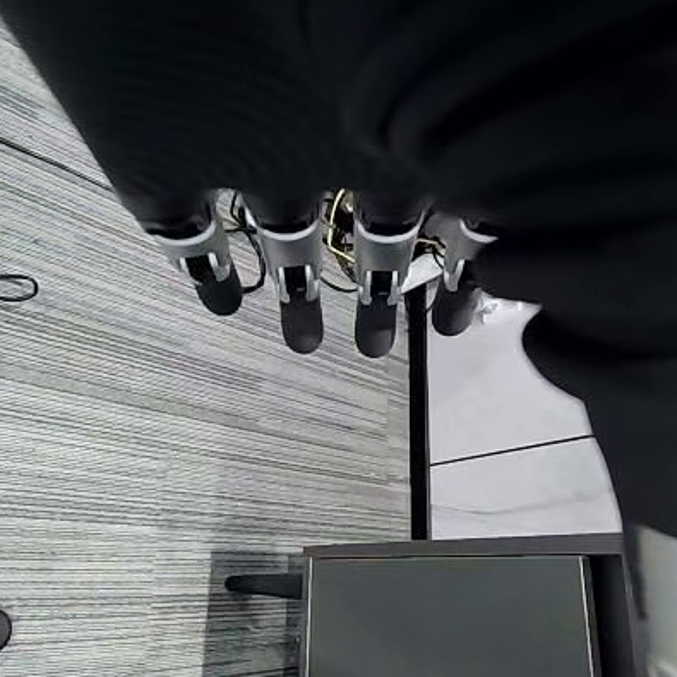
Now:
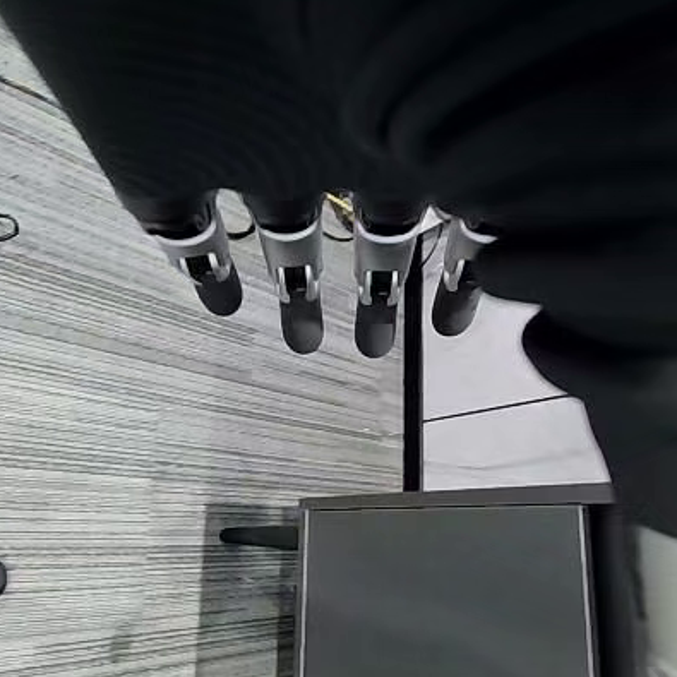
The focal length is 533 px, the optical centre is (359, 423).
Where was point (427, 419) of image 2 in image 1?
[433, 463]
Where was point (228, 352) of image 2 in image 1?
[236, 400]
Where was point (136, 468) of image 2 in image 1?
[143, 517]
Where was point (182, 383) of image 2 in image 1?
[191, 431]
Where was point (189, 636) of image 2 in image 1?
out of view
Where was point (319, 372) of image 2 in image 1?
[326, 418]
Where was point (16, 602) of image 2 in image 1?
[20, 654]
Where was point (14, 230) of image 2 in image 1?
[34, 290]
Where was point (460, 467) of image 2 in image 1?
[468, 511]
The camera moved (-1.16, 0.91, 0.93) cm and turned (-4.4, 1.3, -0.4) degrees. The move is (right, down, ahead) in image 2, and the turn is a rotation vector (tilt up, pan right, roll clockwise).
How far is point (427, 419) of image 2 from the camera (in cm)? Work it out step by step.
Same point in image 1: (433, 463)
Lens distortion: small
Without the rotation = (433, 463) rotated by (4.4, -1.3, 0.4) degrees = (420, 422)
Disparity in x = 420 - 427 = -7 px, too small to triangulate
Depth: about 113.1 cm
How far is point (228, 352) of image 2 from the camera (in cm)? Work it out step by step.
Same point in image 1: (236, 400)
Lens distortion: small
Without the rotation = (236, 400) rotated by (4.4, -1.3, 0.4) degrees = (223, 358)
Disparity in y = 358 - 352 = 6 px, too small to triangulate
Depth: about 87.3 cm
